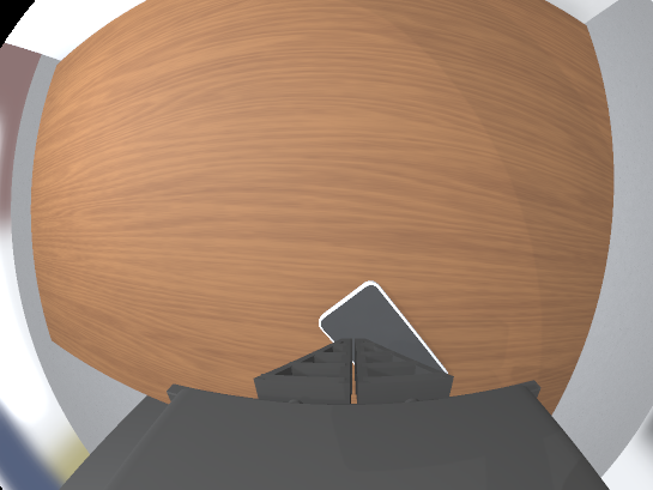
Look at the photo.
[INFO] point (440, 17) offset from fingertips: right: 93 millimetres, up: 286 millimetres, forward: 117 millimetres
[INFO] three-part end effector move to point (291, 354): left: 63 millimetres, down: 78 millimetres, forward: 116 millimetres
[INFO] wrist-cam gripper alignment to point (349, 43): left: 3 millimetres, up: 234 millimetres
